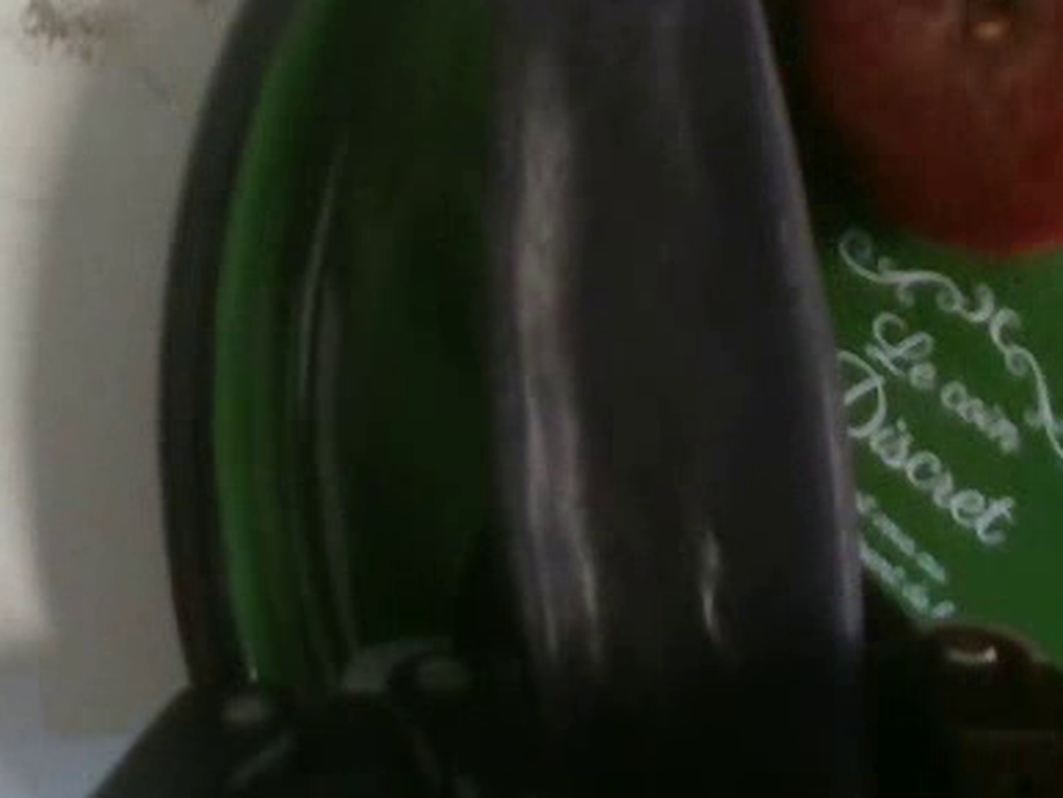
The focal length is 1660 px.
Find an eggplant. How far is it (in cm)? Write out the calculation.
Location: (669, 443)
Endpoints: (491, 287), (812, 254)
Apparent size = √((812 - 491)² + (287 - 254)²) = 323 px
True size ≈ 3.1 cm
Depth = focal length × true size / apparent size = 1660 × 3.1 / 323 = 15.9 cm
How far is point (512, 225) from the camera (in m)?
0.16
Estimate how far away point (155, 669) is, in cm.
19.5
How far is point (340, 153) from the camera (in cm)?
19.4
